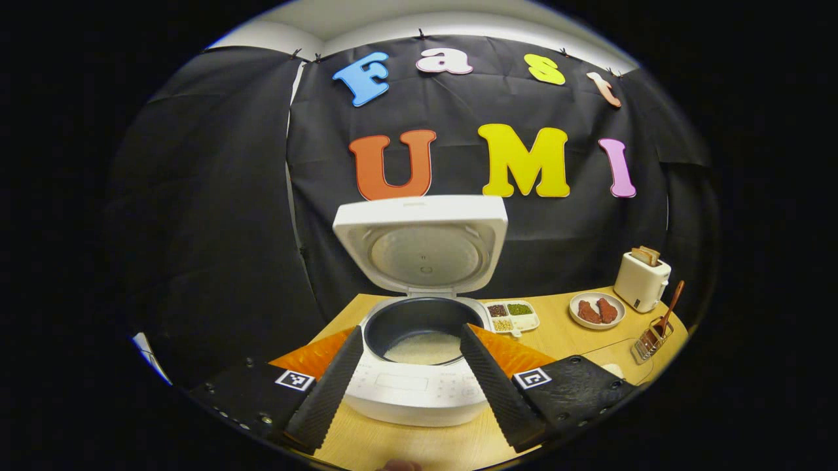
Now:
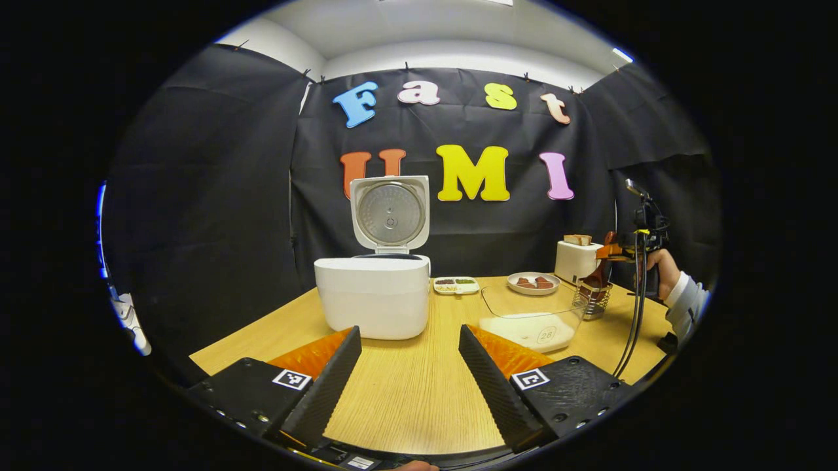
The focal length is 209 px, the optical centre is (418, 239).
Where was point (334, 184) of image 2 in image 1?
[344, 179]
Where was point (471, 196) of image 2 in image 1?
[525, 191]
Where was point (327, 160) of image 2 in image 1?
[332, 150]
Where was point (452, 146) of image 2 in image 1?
[497, 125]
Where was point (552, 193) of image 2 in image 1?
[615, 190]
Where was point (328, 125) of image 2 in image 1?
[330, 106]
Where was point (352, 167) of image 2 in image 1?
[366, 156]
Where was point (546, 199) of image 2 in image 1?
[609, 197]
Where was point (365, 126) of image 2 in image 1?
[378, 103]
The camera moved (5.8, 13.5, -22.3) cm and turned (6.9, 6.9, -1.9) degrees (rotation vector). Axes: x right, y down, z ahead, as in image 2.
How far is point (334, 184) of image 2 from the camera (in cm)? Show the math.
Match in image 1: (344, 179)
Lens distortion: too large to triangulate
Estimated depth ~ 95.5 cm
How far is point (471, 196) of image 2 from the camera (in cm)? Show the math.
Match in image 1: (525, 191)
Lens distortion: too large to triangulate
Estimated depth ~ 94.9 cm
